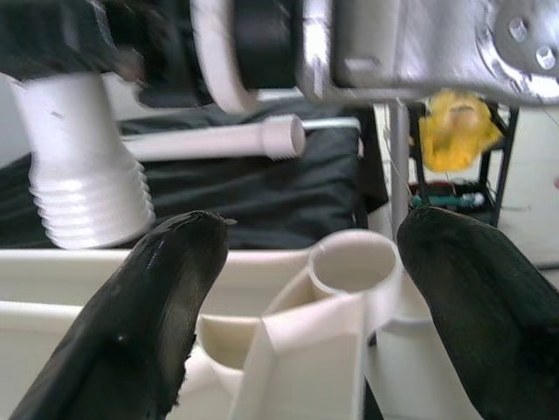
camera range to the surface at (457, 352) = 7.3 cm
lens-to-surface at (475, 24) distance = 11.2 cm
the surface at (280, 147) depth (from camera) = 43.1 cm
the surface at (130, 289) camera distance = 6.2 cm
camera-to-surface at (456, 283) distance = 7.3 cm
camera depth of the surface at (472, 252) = 7.1 cm
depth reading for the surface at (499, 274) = 6.4 cm
